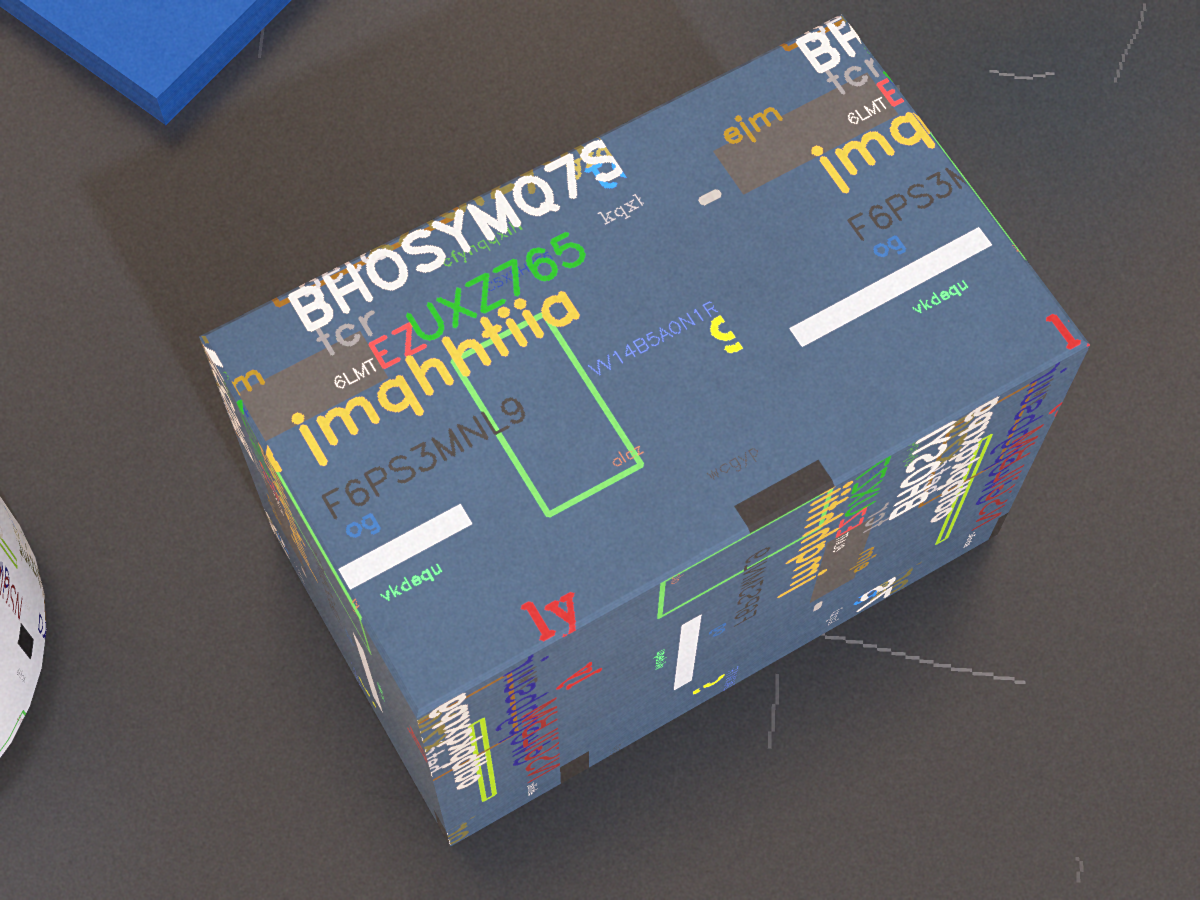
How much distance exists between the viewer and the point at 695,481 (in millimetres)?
303

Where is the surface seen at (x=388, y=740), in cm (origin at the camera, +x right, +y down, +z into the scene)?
(-3.6, 5.0, 36.8)

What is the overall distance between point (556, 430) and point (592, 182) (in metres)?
0.041

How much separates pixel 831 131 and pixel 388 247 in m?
0.070

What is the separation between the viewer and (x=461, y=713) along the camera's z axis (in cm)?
29.9

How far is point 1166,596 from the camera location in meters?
0.379

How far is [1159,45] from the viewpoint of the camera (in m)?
0.425

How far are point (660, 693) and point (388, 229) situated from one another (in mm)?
113

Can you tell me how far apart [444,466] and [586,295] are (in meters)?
0.034

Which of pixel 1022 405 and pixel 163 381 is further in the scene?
pixel 163 381

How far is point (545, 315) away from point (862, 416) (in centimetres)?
4.8

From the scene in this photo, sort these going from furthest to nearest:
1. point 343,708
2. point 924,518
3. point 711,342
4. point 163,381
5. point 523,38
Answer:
point 523,38, point 163,381, point 343,708, point 924,518, point 711,342

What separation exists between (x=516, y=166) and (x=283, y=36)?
56mm

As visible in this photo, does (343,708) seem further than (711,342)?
Yes

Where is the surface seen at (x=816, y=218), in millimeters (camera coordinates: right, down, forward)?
(32, -35, 319)

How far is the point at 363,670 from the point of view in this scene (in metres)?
0.342

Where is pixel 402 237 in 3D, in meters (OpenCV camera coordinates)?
(-0.029, -0.032, 0.318)

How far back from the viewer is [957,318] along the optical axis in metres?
0.313

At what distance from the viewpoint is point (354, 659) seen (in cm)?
34.9

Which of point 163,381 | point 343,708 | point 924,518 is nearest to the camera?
point 924,518

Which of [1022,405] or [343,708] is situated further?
[343,708]

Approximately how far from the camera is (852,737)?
0.369m

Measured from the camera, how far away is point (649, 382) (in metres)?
0.309
